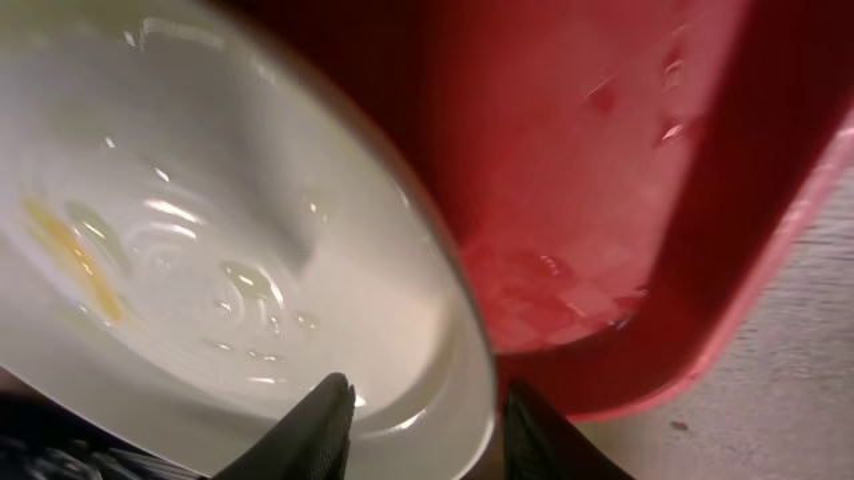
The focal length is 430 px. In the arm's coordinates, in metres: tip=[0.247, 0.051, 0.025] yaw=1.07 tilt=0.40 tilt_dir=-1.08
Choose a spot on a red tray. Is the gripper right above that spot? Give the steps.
Red tray: at (611, 127)
Going straight down, the gripper lands at: (445, 304)
Error right in the picture ≈ 0.029 m
Error up in the picture ≈ 0.050 m
Picture right, in the arm's axes = (cos(yaw), sin(yaw)) = (cos(1.07), sin(1.07)) = (0.480, 0.877)
Picture up, in the arm's axes = (-sin(yaw), cos(yaw)) = (-0.877, 0.480)
Move = error right × picture right + error up × picture up = 0.029 × (0.480, 0.877) + 0.050 × (-0.877, 0.480) = (-0.030, 0.049) m
Target = tip + move = (0.247, 0.051) + (-0.030, 0.049) = (0.217, 0.100) m
Length of the move = √((-0.030)² + 0.049²) = 0.057 m
Lined up (within 0.02 m)? 0.057 ≥ 0.02, so no
